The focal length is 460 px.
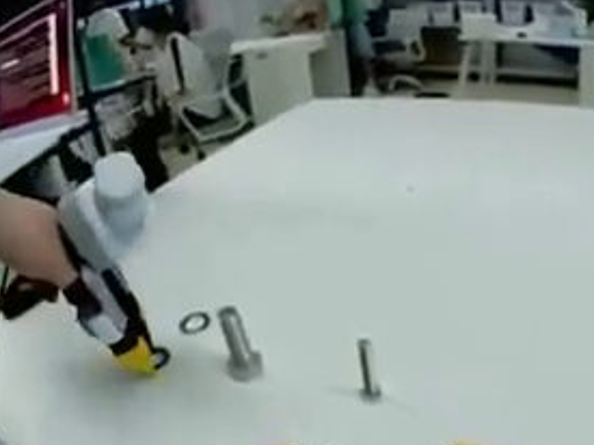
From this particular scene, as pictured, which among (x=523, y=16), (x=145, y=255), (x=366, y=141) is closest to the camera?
(x=145, y=255)

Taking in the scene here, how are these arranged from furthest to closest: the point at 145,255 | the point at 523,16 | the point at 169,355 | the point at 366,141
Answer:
the point at 523,16 > the point at 366,141 > the point at 145,255 > the point at 169,355

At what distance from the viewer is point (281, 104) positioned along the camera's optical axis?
3.866 meters

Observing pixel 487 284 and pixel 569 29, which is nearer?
pixel 487 284

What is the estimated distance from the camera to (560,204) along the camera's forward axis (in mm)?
561

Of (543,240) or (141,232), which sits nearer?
(141,232)

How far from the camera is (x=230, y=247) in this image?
24.02 inches

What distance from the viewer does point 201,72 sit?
102.11 inches

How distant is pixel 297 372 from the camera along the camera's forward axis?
38.3 centimetres

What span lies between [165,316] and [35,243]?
207mm

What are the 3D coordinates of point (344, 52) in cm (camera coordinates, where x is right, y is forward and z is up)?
(42.1, 413.7, 161.9)

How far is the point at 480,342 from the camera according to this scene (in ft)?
1.210

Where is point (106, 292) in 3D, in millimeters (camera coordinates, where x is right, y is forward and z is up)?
(-161, 359, -56)

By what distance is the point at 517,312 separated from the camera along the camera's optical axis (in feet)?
1.288

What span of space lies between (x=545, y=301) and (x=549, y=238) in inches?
5.08

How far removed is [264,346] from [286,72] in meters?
3.611

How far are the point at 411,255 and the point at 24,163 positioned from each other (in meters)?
0.605

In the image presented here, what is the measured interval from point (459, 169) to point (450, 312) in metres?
0.369

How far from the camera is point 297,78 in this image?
383.3 cm

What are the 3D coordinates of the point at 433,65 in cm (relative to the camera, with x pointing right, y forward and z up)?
(163.3, 525.0, 196.1)

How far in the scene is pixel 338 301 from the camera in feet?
1.518

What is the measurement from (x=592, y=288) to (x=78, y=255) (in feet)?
1.586

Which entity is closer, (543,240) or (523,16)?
(543,240)
